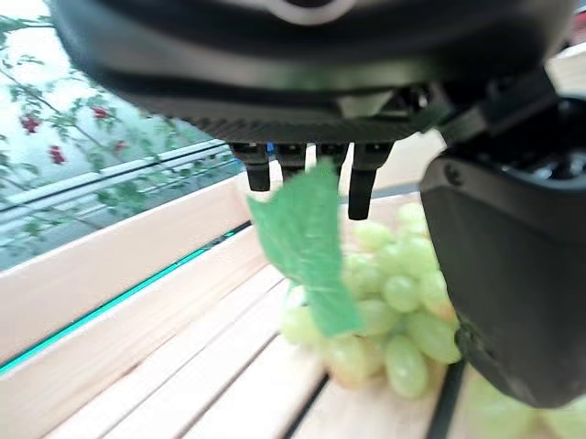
[request] Along the viewing direction, how far away is the spot at (163,277)? Answer in metres. Number only.
[reply] 0.290
[request] Along the viewing direction, how far away is the spot at (289,253)? Answer in metres. Number only.
[reply] 0.128
[request] Along the viewing direction, how far away is the spot at (332,388)? Answer in metres. Number only.
[reply] 0.165
[request] Along the viewing direction, how far away is the spot at (259,116)? Answer in metres. Number only.
[reply] 0.062
[request] Along the viewing direction, how far away is the spot at (25,371)? Answer in metres. Number only.
[reply] 0.213
[request] Along the viewing direction, how far away is the spot at (546,325)? Answer in metres. Number only.
[reply] 0.065
